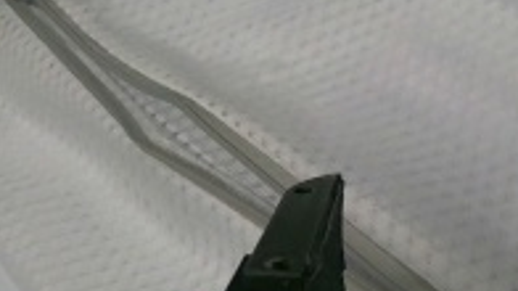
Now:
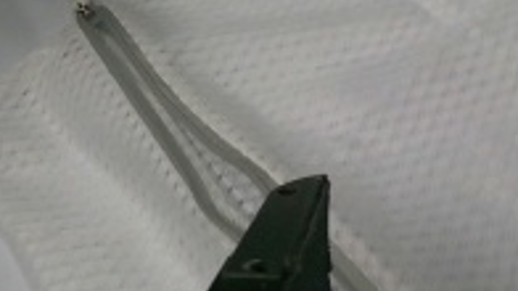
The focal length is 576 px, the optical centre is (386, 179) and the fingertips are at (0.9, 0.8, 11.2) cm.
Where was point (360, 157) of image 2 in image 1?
[286, 76]
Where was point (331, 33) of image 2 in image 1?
out of view
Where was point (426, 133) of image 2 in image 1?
[347, 45]
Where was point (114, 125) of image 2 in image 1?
[49, 85]
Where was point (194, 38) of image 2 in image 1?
out of view
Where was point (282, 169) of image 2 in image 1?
[207, 95]
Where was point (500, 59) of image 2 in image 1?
out of view
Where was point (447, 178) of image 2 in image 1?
[371, 82]
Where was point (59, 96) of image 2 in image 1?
out of view
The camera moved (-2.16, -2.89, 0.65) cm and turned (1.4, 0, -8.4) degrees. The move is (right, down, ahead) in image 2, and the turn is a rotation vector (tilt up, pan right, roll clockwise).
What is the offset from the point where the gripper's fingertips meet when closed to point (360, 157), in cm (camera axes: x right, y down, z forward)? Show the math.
Match in image 1: (286, 76)
Lens distortion: small
Corrected for the turn = (286, 76) rotated by (-1.4, 0, 8.4) degrees = (301, 77)
Disparity in y = 77 − 157 = -80 px
Pixels from centre = 77 − 179 = -102 px
Depth = (focal length × move down − pixels from centre × move ahead) ÷ disparity = (576 × (-2.89) − (-102) × 0.65) ÷ (-80) = (-1664.64 − (-66.3)) ÷ (-80) = -1598.34 ÷ (-80) = 20.0 cm
Right of the camera = (x − centre x) × depth ÷ focal length = (360 − 386) × 20.0 ÷ 576 = -0.9 cm
Down from the camera = (y − centre y) × depth ÷ focal length = (157 − 179) × 20.0 ÷ 576 = -0.8 cm
From the fingertips = (right, down, depth) − fingertips = (-0.9, -0.8, 20.0) − (0.9, 0.8, 11.2) = (-1.8, -1.6, 8.8) cm
Between the fingers? no
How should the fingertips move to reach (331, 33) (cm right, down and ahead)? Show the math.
Match in image 1: out of view, so can't triangulate
Depth by eye ≈ 23.1 cm
Right of the camera = (x − centre x) × depth ÷ focal length = (331 − 386) × 23.1 ÷ 576 = -2.2 cm
Down from the camera = (y − centre y) × depth ÷ focal length = (33 − 179) × 23.1 ÷ 576 = -5.9 cm
From the fingertips = (right, down, depth) − fingertips = (-2.2, -5.9, 23.1) − (0.9, 0.8, 11.2) = (-3.1, -6.7, 11.9) cm
Between the fingers? no
